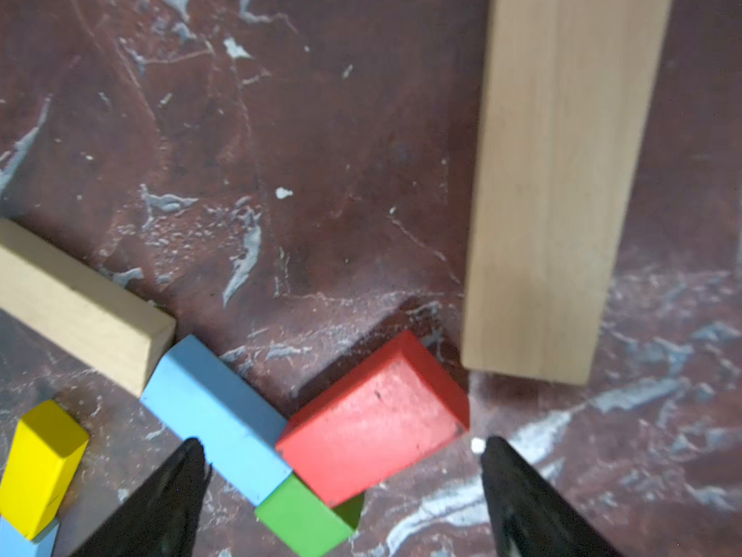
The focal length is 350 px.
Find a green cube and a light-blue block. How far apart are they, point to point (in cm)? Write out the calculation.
Green cube: pixel (313, 526), depth ≈ 12.8 cm
Light-blue block: pixel (196, 396), depth ≈ 12.6 cm
Gap in the image plane ≈ 6.2 cm
Depth gap = 12.8 - 12.6 = 0.2 cm
Distance = √(gap in the image plane² + depth gap²) = √(6.2² + 0.2²) = 6.2 cm
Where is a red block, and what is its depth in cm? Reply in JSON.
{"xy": [392, 413], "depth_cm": 10.4}
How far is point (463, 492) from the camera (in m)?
0.123
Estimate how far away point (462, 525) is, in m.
0.127
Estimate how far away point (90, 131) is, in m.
0.124
